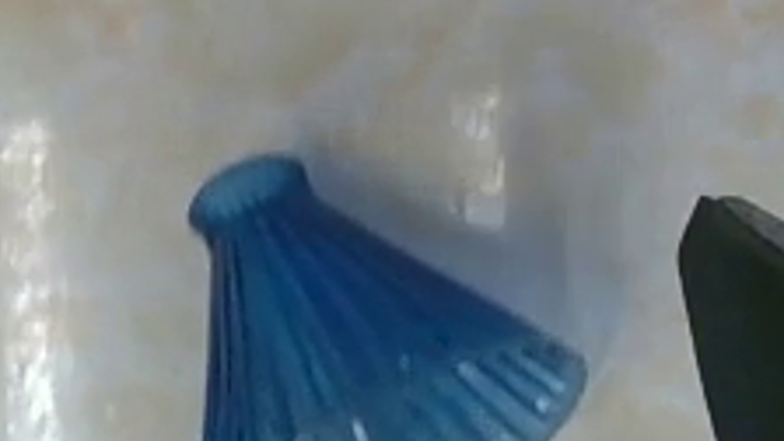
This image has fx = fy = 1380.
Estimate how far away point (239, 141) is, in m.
0.358
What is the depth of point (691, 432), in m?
0.322
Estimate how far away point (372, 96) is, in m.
0.348
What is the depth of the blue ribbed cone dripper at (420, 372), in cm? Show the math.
Physical size ~ 8.4 cm
Endpoints: (209, 375), (587, 371)
Size in pixels = sqrt((587 - 209)**2 + (375 - 371)**2) = 378 px
Distance = focal length * physical size / size in pixels = 1380 * 8.4 / 378 = 30.7 cm
